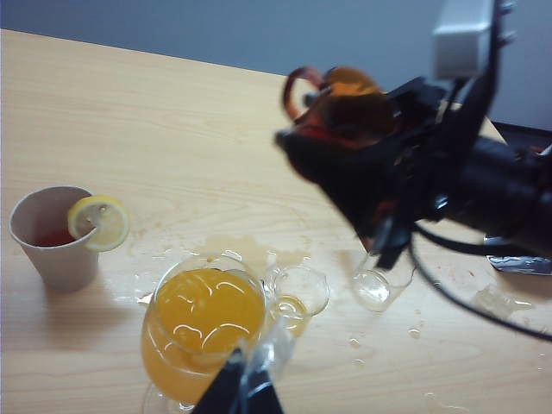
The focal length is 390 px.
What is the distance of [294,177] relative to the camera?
613 mm

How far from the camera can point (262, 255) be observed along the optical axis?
49.9 cm

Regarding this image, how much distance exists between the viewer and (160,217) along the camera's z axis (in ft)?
1.63

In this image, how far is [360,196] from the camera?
0.23m

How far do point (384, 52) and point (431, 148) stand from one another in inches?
79.12

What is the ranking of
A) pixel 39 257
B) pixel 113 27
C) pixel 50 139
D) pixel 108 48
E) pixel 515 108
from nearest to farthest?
1. pixel 39 257
2. pixel 50 139
3. pixel 108 48
4. pixel 113 27
5. pixel 515 108

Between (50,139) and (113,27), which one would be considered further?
(113,27)

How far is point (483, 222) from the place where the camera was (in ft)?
0.76

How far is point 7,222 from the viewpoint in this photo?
43.9 centimetres

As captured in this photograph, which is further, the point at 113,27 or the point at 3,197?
the point at 113,27

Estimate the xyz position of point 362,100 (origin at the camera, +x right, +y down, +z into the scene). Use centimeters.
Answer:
(5.2, -7.1, 26.0)

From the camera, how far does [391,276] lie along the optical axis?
530 millimetres

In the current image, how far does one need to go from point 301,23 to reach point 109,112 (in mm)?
1472

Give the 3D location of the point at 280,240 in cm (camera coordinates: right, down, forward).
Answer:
(-0.4, 4.3, 52.2)

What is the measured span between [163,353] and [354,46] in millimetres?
2020

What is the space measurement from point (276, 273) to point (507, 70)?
235.7 centimetres

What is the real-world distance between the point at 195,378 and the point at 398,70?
7.223ft

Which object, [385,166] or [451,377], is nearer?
[385,166]

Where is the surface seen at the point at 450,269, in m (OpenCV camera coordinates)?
(0.242, 0.089, 0.568)

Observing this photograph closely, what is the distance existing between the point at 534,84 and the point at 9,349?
2804 mm

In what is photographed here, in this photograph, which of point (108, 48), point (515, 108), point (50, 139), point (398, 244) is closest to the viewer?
point (398, 244)

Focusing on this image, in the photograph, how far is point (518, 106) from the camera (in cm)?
247.5

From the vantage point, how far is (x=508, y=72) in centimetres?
226.5
